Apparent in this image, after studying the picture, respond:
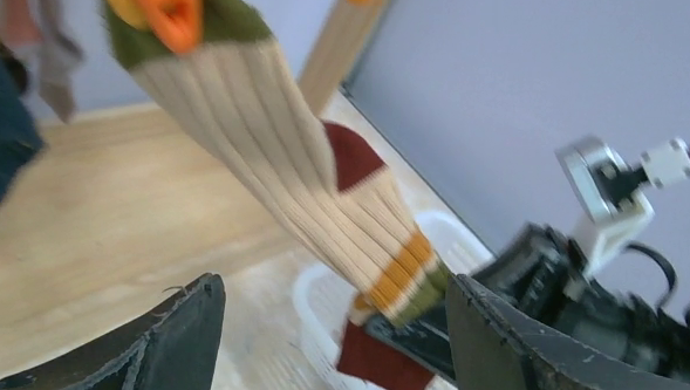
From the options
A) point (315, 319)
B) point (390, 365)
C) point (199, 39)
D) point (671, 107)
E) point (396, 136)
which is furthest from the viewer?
point (396, 136)

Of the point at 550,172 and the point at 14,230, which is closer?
the point at 14,230

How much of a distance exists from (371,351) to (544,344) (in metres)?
0.238

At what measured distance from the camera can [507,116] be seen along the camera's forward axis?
788 mm

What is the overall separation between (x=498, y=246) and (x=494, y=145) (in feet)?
0.550

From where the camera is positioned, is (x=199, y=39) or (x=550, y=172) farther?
(x=550, y=172)

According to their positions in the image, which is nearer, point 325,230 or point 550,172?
point 325,230

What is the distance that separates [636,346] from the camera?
262mm

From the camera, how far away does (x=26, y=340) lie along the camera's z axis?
400 millimetres

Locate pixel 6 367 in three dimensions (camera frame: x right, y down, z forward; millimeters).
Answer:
(-282, 143, 405)

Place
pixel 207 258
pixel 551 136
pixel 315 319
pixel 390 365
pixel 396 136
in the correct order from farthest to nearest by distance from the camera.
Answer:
pixel 396 136
pixel 551 136
pixel 207 258
pixel 315 319
pixel 390 365

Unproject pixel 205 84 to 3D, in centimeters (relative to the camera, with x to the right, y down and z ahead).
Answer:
(-5.7, -4.5, 20.9)

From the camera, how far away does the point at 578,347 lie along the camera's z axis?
0.091m

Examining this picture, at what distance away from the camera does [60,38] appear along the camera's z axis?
16.18 inches

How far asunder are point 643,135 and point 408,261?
1.753 feet

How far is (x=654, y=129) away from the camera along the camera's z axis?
2.150 feet

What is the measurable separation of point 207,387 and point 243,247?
42.0 cm

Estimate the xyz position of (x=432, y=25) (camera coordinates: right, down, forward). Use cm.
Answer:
(14.1, -27.3, 83.3)

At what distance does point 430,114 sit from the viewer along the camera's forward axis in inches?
34.81

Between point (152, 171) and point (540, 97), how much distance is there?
546 millimetres

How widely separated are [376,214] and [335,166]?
0.036 metres

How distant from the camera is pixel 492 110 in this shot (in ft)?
2.631

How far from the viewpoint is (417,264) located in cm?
28.4
